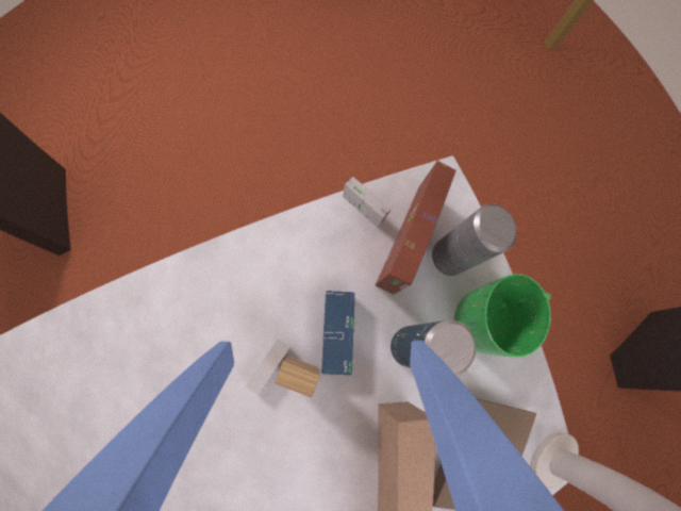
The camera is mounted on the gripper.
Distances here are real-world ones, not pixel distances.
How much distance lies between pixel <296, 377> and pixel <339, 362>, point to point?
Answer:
79 millimeters
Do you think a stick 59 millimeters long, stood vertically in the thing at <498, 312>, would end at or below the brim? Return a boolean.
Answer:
True
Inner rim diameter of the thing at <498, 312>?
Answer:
92 millimeters
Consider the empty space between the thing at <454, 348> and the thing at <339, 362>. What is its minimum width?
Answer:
50 millimeters
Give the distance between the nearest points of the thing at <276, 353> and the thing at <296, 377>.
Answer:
4 millimeters
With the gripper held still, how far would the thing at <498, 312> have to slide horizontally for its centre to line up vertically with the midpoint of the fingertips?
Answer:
231 millimeters
